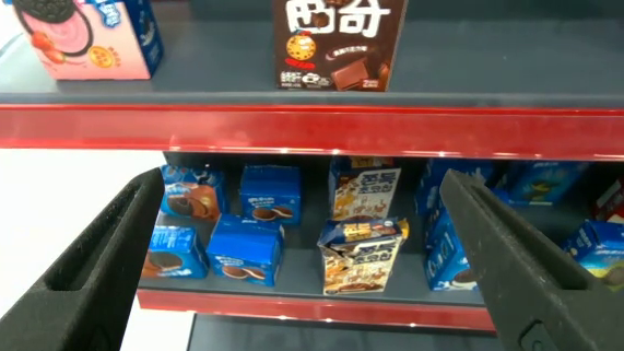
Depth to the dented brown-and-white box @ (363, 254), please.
Its depth is about 19.7 in.
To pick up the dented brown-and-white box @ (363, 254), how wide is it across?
About 4.2 in.
